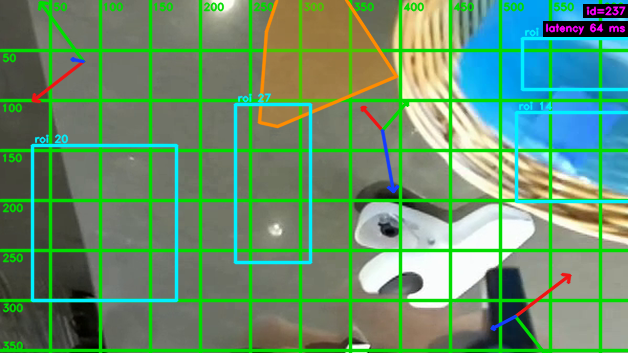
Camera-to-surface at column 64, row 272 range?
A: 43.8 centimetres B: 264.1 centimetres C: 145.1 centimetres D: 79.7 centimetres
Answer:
B: 264.1 centimetres
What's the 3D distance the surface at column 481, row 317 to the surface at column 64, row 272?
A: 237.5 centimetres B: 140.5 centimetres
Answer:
A: 237.5 centimetres
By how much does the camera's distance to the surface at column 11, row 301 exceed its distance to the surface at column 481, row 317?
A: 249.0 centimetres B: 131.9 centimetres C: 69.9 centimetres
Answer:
A: 249.0 centimetres
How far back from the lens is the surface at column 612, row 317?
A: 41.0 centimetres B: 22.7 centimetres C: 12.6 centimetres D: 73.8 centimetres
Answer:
A: 41.0 centimetres
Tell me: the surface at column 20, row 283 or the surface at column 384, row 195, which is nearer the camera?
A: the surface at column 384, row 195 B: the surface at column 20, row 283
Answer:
A: the surface at column 384, row 195
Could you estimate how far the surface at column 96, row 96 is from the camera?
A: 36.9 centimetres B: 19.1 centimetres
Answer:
A: 36.9 centimetres
